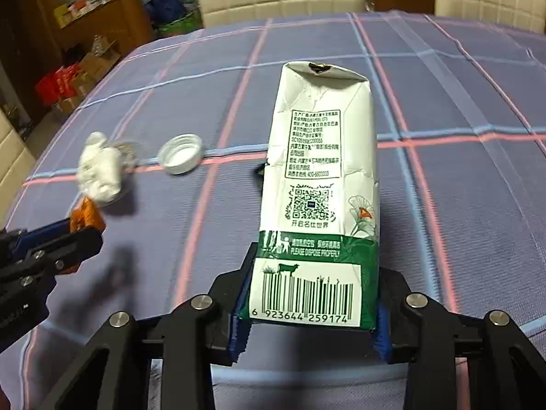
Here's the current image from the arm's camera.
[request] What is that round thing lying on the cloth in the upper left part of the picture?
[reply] It looks like a small white cap or lid.
[request] how wide is the crushed milk carton at pixel x=321, y=186, more than 9 cm?
[reply] No.
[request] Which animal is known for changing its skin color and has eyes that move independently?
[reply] The chameleon.
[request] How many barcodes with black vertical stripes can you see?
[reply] Just one.
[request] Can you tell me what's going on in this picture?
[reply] A black robotic gripper is holding a white and green drink carton over a table covered with a bluish plaid cloth, with a few small items and another gripper off to the left.
